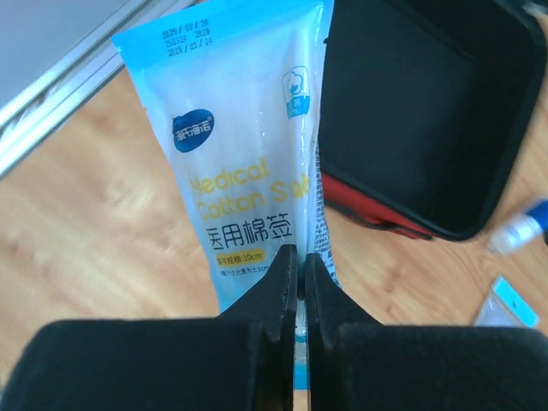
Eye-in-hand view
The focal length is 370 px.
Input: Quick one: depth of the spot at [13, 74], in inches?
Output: 12.5 in
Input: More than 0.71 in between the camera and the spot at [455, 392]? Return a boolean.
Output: true
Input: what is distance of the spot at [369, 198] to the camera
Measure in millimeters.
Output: 281 mm
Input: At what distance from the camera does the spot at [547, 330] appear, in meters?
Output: 0.424 m
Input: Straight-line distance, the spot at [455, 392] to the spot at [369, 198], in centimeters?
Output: 26.0 cm
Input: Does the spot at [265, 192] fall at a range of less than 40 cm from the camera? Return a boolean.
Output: true
